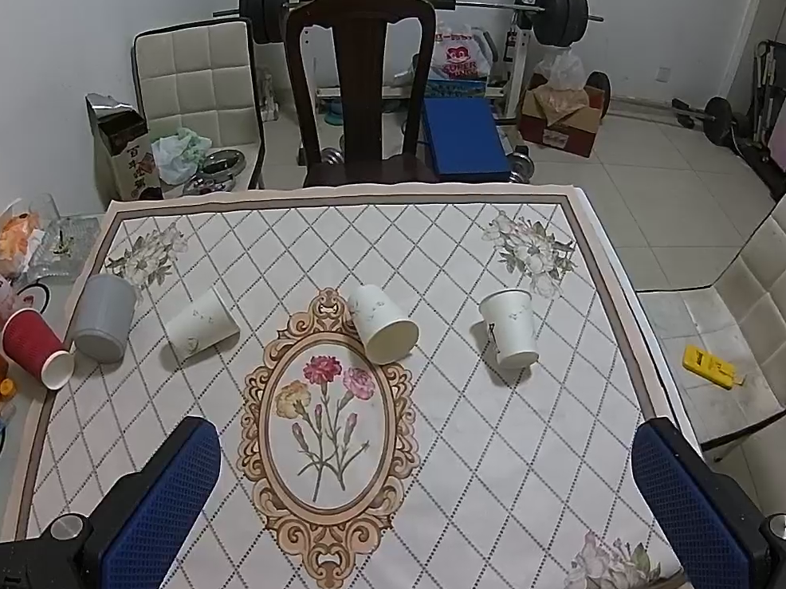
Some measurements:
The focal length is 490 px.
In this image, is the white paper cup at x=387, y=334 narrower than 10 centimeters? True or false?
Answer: true
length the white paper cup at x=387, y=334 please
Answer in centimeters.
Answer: 10.6
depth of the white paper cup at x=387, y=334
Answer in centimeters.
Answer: 59.8
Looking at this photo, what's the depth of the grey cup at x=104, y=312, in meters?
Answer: 0.570
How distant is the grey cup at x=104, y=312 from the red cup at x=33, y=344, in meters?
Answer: 0.127
